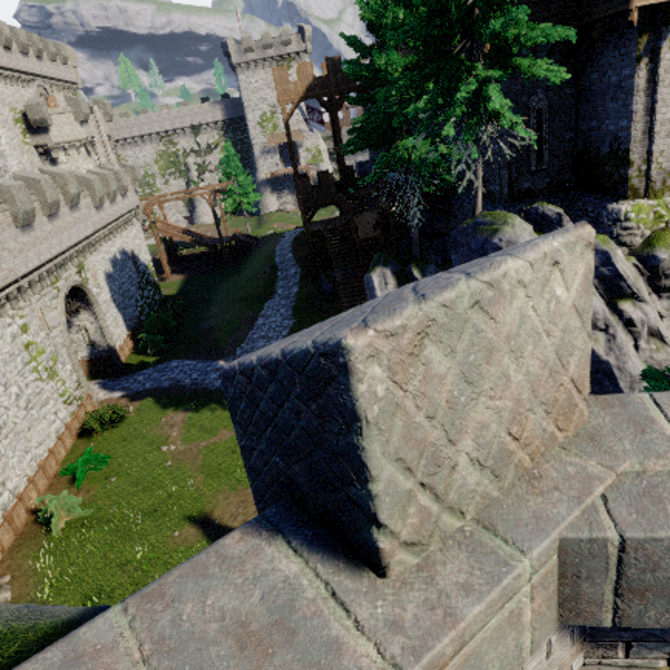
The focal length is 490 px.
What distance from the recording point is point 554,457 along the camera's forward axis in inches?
89.1

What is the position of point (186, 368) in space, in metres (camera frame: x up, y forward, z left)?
(-1.98, 30.05, 9.12)

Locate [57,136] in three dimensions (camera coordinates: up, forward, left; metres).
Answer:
(17.03, 41.32, 23.74)

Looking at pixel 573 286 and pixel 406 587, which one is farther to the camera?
pixel 573 286

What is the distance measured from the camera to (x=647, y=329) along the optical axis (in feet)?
51.6

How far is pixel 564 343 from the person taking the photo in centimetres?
214

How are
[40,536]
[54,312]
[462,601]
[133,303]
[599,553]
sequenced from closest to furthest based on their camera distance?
[462,601] → [599,553] → [40,536] → [54,312] → [133,303]

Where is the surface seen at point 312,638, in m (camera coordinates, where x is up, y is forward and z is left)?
(-1.01, 1.67, 0.08)

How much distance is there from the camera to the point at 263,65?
6493cm

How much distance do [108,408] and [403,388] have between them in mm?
26172

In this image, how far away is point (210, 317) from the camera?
36465mm

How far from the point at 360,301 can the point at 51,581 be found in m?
21.5

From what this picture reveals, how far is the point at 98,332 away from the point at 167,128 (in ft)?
161

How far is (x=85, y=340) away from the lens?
30.6 m

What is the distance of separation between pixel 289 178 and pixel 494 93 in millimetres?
62050

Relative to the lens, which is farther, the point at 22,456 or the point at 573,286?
the point at 22,456

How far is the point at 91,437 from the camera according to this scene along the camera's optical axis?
24.3 metres

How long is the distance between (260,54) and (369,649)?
242ft

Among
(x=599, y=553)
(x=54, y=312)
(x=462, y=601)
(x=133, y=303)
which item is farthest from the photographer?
(x=133, y=303)

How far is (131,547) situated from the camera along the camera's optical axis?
17.1m

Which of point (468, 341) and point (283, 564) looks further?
point (283, 564)

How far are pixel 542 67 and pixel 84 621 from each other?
15.5 metres

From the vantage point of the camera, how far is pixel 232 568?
1.98m
